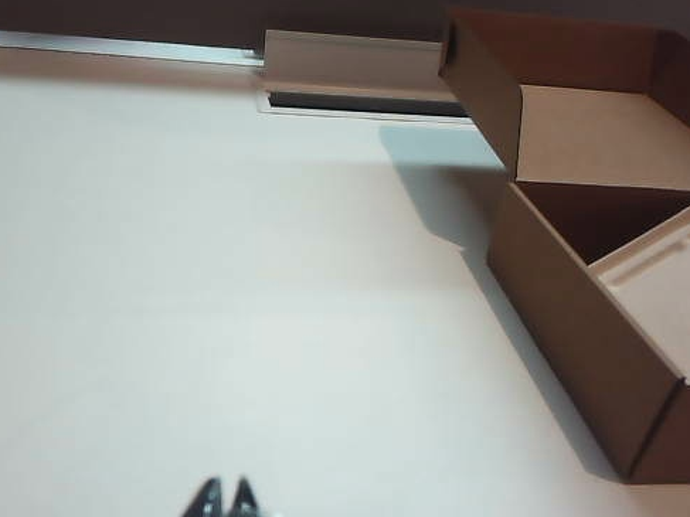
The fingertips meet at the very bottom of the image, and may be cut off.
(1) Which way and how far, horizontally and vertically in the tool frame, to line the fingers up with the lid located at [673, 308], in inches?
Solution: right by 9.0 inches, down by 5.3 inches
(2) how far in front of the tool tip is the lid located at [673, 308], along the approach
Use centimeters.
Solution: roughly 25.0 centimeters
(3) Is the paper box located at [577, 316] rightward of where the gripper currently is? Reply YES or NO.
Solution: YES
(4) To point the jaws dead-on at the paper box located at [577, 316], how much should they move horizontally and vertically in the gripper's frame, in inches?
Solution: right by 6.1 inches, down by 4.5 inches
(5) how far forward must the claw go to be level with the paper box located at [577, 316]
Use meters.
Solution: roughly 0.213 meters
